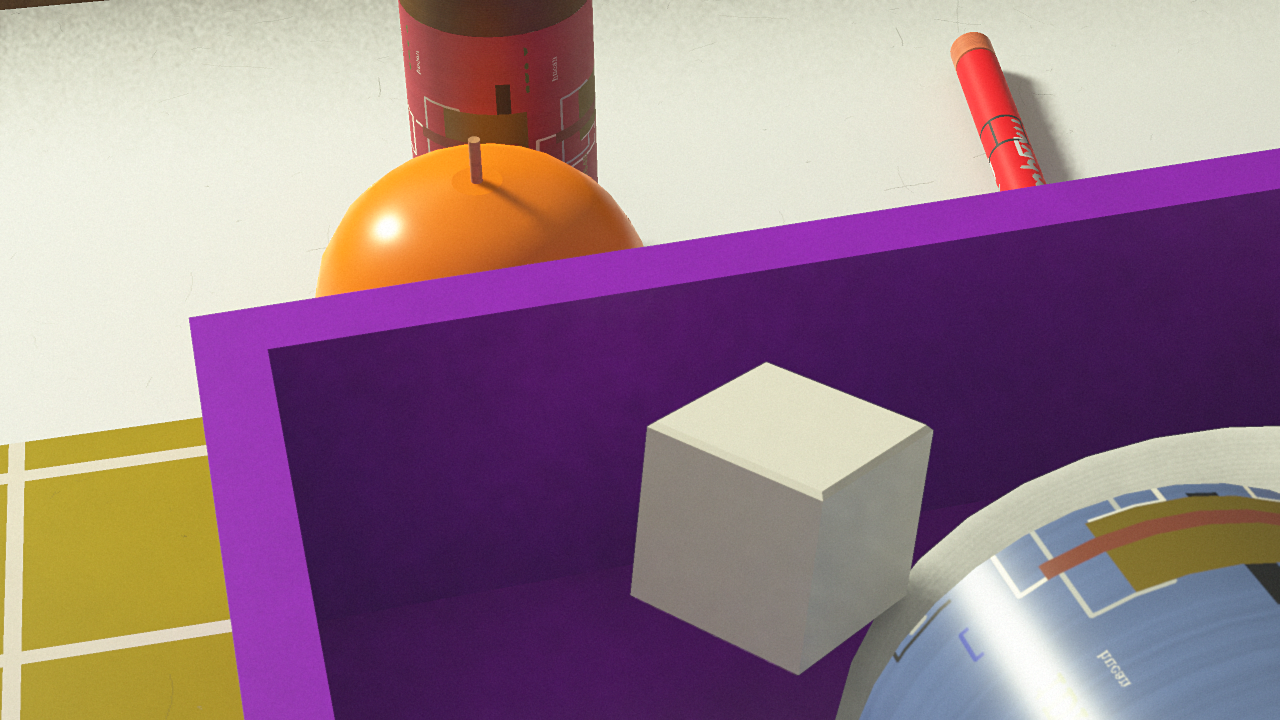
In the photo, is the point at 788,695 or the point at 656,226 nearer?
the point at 788,695

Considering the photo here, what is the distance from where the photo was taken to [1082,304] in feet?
1.458

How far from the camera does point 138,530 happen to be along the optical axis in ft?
1.554

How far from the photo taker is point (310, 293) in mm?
540

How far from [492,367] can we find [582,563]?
0.192 feet

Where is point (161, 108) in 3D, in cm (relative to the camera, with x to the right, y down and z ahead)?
(-13.3, -7.0, 60.7)

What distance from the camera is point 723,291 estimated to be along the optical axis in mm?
420

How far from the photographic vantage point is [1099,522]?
284 millimetres

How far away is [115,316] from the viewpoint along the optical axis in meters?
0.534

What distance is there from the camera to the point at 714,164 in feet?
1.908

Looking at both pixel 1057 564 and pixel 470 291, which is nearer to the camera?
pixel 1057 564

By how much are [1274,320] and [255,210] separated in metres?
0.259

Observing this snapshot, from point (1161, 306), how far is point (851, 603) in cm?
12.2

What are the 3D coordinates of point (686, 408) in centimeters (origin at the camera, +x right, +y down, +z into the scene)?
(0.8, 0.8, 36.7)

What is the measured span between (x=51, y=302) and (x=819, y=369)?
0.208 m

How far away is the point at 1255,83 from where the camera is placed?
610 mm

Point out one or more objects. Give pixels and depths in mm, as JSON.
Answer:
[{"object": "marker", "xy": [995, 113], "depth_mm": 578}]

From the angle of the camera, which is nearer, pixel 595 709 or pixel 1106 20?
pixel 595 709
